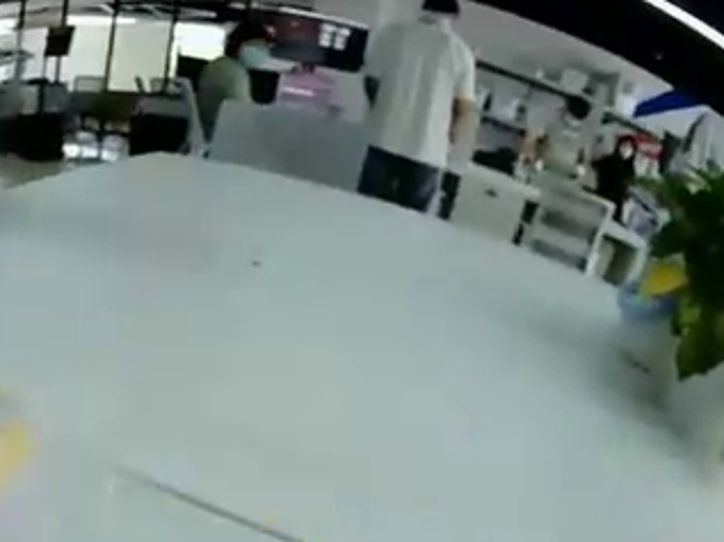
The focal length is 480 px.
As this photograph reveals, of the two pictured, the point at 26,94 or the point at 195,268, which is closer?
the point at 195,268

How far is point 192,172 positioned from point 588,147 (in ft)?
15.31

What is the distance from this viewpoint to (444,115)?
8.315 ft

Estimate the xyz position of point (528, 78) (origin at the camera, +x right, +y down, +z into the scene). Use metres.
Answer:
(2.063, -2.294, 5.223)

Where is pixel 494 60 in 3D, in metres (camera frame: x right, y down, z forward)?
(1.681, -2.514, 5.280)

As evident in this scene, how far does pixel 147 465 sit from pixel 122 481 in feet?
0.07

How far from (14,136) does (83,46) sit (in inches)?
57.63

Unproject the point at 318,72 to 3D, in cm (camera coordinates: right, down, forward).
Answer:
(-24.7, -146.9, 336.1)

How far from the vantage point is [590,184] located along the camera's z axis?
439.6cm

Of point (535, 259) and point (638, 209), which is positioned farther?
point (638, 209)

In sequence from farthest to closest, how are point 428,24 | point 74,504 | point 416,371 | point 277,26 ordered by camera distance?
point 277,26 → point 428,24 → point 416,371 → point 74,504

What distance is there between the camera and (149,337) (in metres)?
0.37

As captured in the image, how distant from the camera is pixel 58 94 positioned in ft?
14.16

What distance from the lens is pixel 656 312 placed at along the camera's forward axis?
0.61 meters

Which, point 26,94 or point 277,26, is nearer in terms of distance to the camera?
point 277,26

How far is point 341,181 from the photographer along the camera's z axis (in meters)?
1.44

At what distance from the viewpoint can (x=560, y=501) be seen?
0.32 m

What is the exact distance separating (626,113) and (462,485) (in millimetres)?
6377

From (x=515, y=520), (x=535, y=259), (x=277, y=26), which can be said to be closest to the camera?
(x=515, y=520)

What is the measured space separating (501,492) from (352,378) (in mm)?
153

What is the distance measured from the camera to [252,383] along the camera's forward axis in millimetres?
348

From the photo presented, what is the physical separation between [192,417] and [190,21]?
19.225 feet

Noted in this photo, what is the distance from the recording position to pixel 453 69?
96.16 inches
